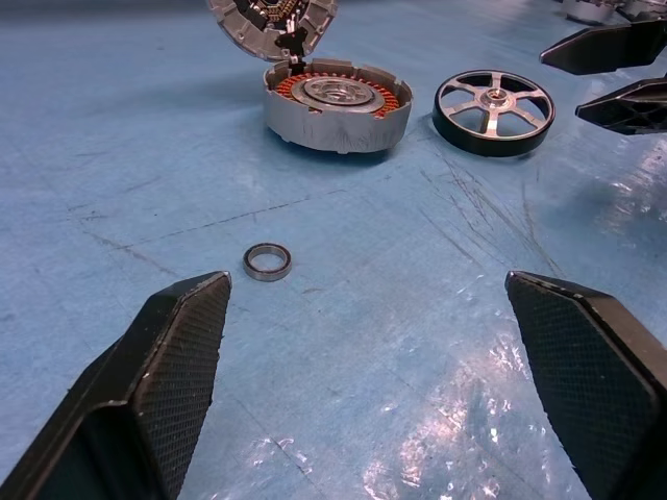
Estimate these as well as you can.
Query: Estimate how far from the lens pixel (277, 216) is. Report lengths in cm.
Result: about 20.1 cm
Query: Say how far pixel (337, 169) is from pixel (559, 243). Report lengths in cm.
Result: about 12.9 cm
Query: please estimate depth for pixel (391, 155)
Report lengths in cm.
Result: about 26.5 cm
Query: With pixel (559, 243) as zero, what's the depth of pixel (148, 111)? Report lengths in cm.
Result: about 4.7 cm
